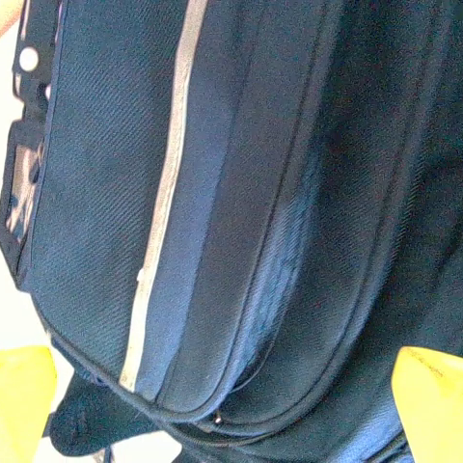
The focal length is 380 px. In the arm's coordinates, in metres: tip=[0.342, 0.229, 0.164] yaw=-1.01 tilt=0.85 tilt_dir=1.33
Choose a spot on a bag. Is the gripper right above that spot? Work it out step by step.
Bag: pixel (232, 250)
Where the gripper would land: (315, 337)
Gap right in the picture ≈ -0.022 m
Gap up in the picture ≈ 0.030 m
Picture right, in the arm's axes = (cos(yaw), sin(yaw)) = (cos(-1.01), sin(-1.01)) = (0.532, -0.847)
Picture up, in the arm's axes = (-sin(yaw), cos(yaw)) = (0.847, 0.532)
Move = gap right × picture right + gap up × picture up = -0.022 × (0.532, -0.847) + 0.030 × (0.847, 0.532) = (0.014, 0.035) m
New position = tip + move = (0.342, 0.229) + (0.014, 0.035) = (0.356, 0.264) m
Length of the move = √(0.014² + 0.035²) = 0.038 m
Lined up (within 0.02 m)? 0.038 ≥ 0.02, so no
